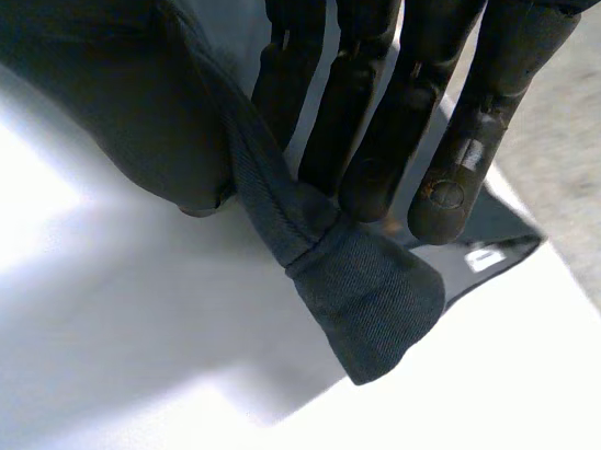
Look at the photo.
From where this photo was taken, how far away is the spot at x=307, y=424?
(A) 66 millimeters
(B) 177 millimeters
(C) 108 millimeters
(B) 177 millimeters
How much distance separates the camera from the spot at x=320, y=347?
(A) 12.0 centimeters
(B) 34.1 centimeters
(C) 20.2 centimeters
(C) 20.2 centimeters
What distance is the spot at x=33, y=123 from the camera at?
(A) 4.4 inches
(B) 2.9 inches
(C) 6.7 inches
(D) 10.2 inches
(C) 6.7 inches
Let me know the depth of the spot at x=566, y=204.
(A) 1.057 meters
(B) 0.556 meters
(B) 0.556 meters
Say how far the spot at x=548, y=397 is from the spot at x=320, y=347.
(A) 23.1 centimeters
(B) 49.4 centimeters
(A) 23.1 centimeters
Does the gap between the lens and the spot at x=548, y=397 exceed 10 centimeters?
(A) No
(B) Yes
(B) Yes
